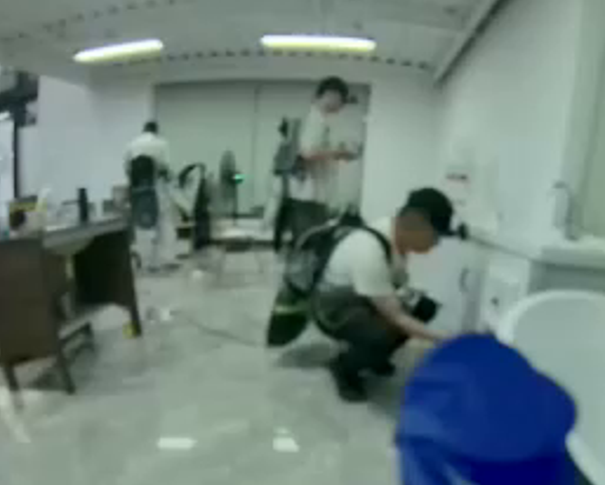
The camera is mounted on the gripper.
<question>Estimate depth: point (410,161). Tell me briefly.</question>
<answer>I'd estimate 513 cm.</answer>
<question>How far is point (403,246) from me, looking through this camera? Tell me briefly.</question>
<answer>Approximately 139 cm.</answer>
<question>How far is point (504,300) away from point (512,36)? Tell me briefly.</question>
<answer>Estimated: 234 cm.</answer>
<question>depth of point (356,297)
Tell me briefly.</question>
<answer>Roughly 142 cm.</answer>
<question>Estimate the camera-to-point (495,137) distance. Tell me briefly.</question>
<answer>I'd say 241 cm.</answer>
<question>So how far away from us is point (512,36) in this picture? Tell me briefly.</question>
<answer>Its depth is about 229 cm.</answer>
